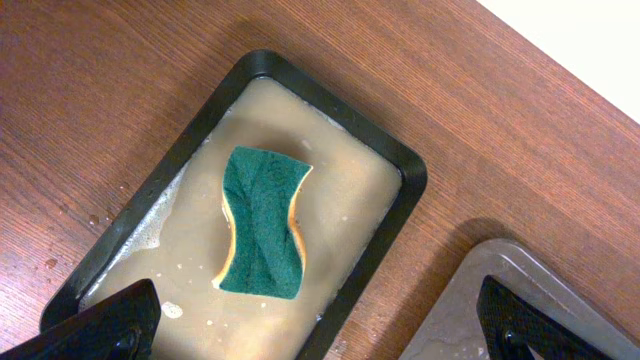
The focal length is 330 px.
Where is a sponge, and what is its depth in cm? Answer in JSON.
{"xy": [263, 270], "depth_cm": 25.4}
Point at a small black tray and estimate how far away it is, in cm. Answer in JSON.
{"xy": [261, 63], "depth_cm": 28.0}
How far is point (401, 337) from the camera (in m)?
0.300
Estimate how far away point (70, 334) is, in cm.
6.3
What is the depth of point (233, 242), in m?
0.252
